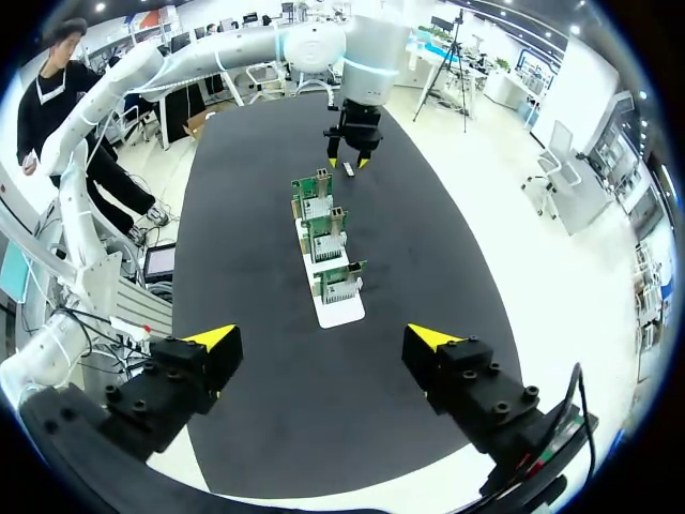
### What margin of depth does the point at (x=155, y=184) have over the point at (x=389, y=321)?
Approx. 121.3 cm.

### the depth at the point at (x=294, y=417)?
Approx. 29.3 cm.

### Tell me if the point at (x=169, y=110) is farther away than the point at (x=426, y=298). True or false?
True.

### Which is further into the scene, the point at (x=253, y=374) or the point at (x=309, y=123)?
The point at (x=309, y=123).

### Determine the distance from the point at (x=155, y=184) to the point at (x=389, y=321).
Approx. 222.8 cm.

### If I drew a straight line from the point at (x=253, y=374) to the point at (x=309, y=123), how long would it be?
Approx. 69.8 cm.

### In the actual world, the point at (x=294, y=417) is how far from the point at (x=426, y=298)?
Approx. 31.6 cm.

